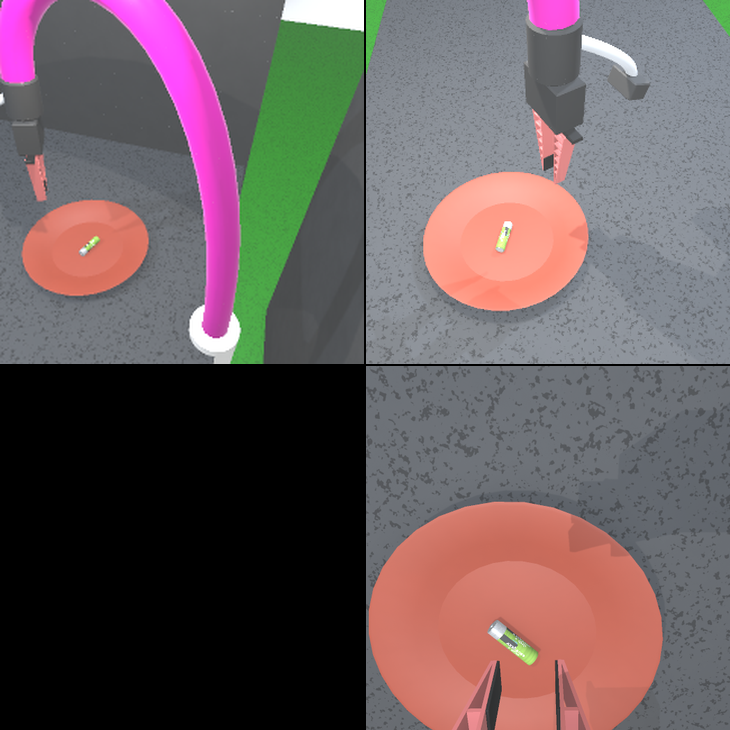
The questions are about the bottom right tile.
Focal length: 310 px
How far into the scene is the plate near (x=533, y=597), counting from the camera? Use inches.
11
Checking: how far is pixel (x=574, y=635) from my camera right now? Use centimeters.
29
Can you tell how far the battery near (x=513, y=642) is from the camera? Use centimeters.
27
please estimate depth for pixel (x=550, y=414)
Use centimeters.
23
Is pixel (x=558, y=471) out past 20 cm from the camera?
Yes
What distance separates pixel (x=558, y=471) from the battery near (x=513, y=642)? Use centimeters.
15
